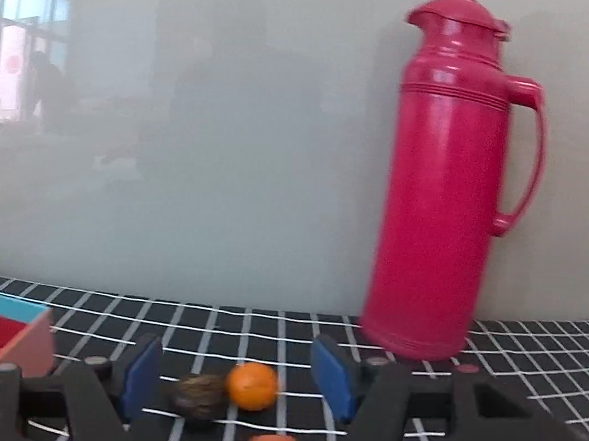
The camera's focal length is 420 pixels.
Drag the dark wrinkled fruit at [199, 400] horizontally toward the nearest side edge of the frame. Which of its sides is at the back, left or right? right
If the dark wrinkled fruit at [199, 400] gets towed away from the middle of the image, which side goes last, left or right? right
